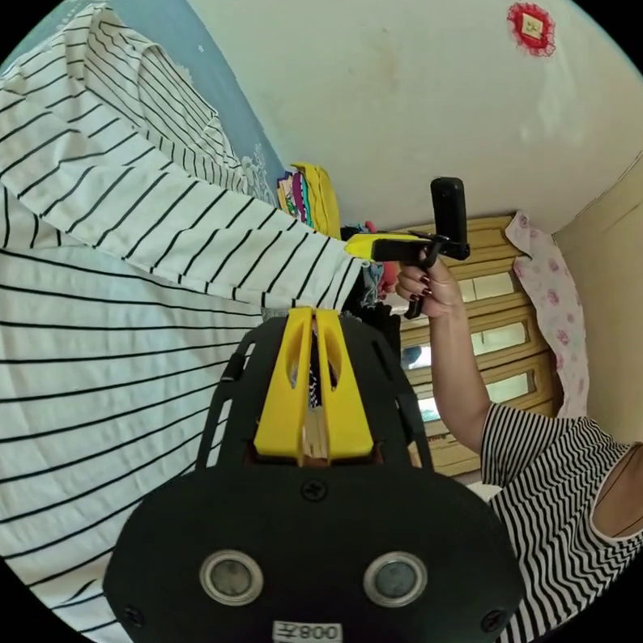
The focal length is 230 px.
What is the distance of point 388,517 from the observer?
0.041 m

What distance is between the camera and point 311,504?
1.76 inches

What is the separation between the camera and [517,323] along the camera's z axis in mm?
1752

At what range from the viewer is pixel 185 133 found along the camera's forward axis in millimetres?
237
